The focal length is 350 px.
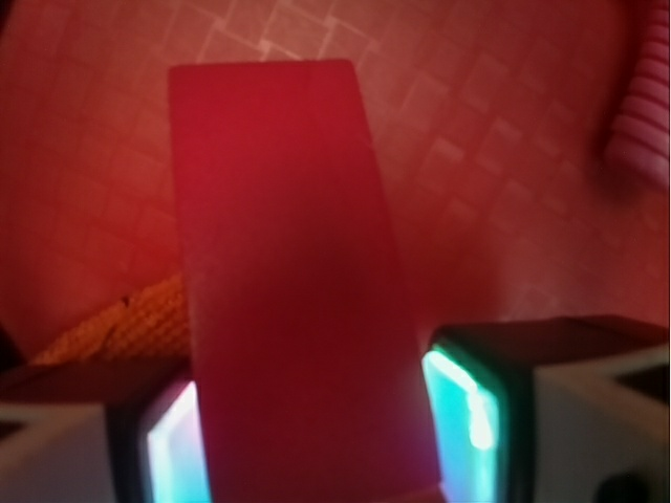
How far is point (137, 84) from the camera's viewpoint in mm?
65

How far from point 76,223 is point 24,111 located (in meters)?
0.03

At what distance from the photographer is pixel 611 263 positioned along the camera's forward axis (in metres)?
0.08

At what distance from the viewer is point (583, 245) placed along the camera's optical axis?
0.08 meters

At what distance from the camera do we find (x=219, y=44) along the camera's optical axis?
0.06m

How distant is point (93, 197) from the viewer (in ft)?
0.23

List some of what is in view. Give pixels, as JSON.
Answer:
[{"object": "red wedge block", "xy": [288, 284]}]

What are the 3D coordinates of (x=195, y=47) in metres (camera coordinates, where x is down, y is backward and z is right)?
(-0.040, -0.064, -0.024)

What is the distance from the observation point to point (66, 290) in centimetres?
7.2

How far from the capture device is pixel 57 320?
73mm

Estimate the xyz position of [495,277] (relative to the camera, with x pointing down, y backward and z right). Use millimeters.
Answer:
(5, -77, 40)

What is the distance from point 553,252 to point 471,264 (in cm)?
2.0

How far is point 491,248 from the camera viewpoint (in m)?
0.07

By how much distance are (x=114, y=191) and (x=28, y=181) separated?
1.9 centimetres
